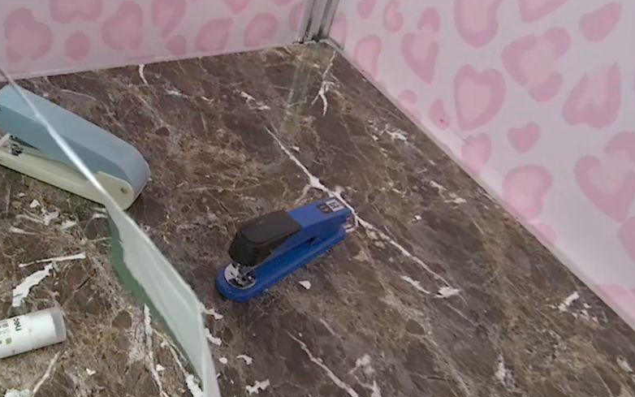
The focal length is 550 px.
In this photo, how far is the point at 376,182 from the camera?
646 mm

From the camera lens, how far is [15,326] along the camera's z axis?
351 mm

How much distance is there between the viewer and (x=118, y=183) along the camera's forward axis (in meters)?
0.478

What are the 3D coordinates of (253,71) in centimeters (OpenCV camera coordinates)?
(-9.1, -15.3, 75.0)

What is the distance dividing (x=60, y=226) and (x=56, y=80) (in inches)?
8.87

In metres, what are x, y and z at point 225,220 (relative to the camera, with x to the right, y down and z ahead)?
(-0.093, 0.022, 0.530)

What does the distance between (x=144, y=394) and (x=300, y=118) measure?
407 millimetres

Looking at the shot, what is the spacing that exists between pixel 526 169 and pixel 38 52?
0.609 m

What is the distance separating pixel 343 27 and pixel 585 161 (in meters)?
0.404

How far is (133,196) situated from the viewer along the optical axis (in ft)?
1.587

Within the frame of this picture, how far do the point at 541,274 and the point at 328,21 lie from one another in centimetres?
49.2

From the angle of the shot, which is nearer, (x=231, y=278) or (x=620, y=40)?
(x=231, y=278)

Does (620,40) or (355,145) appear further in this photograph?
(355,145)

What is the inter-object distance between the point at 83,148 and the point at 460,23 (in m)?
0.486

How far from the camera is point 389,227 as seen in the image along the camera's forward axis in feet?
1.952

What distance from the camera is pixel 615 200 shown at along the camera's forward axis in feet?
2.069

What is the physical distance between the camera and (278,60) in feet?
2.596

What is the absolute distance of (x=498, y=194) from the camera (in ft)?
2.312

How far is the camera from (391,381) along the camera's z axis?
45.2 centimetres

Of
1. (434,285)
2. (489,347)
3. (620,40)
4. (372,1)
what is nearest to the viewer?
(489,347)

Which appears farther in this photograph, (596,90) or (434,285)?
(596,90)

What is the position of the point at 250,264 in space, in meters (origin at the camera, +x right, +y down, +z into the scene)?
(-0.057, 0.052, 0.445)

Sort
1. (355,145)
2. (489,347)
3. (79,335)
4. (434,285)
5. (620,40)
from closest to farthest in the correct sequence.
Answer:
(79,335) < (489,347) < (434,285) < (620,40) < (355,145)
